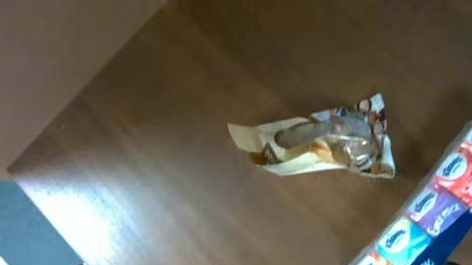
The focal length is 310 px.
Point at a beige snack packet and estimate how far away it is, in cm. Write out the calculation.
Pixel: (336, 140)
Edge pixels: (253, 162), (387, 135)
Size in the image = sqrt((387 - 253)^2 + (162 - 135)^2) = 137 px
True size ≈ 17.6 cm
Distance from the camera = focal length * true size / size in the image = 310 * 17.6 / 137 = 39.8 cm
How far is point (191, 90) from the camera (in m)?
0.482
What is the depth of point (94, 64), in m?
0.488
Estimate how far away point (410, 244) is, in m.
0.356
